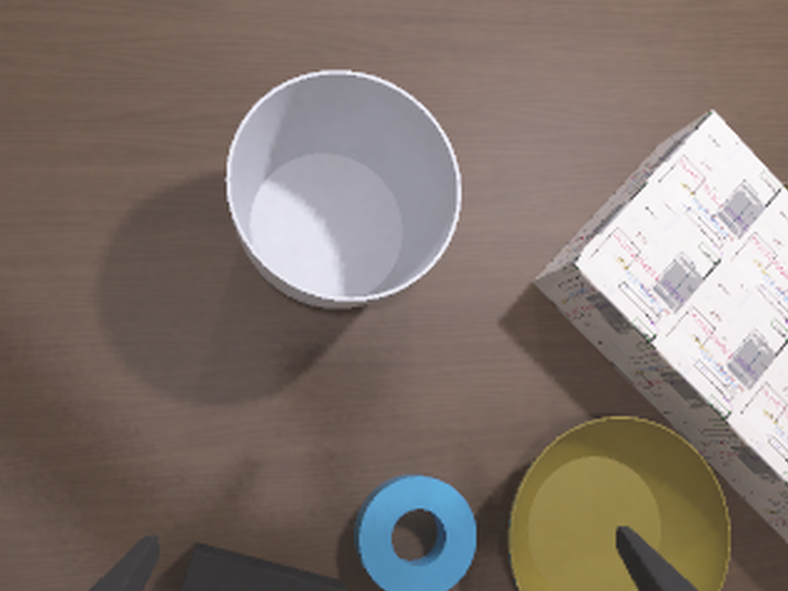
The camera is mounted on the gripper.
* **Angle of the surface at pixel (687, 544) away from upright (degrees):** 41
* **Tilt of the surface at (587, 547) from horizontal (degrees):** 0
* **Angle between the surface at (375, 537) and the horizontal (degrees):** 1
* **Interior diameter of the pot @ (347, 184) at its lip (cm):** 11
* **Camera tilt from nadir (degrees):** 15
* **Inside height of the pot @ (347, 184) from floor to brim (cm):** 8
